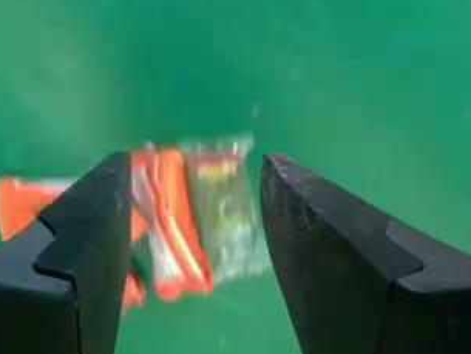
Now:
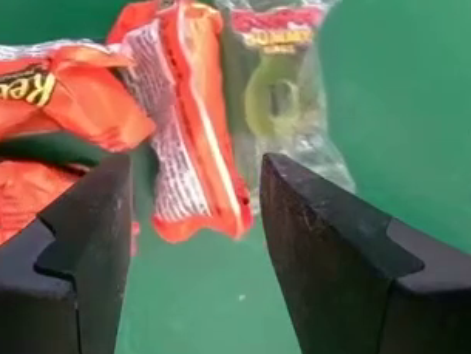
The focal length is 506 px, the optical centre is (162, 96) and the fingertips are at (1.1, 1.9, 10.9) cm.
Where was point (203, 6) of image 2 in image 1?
[172, 153]
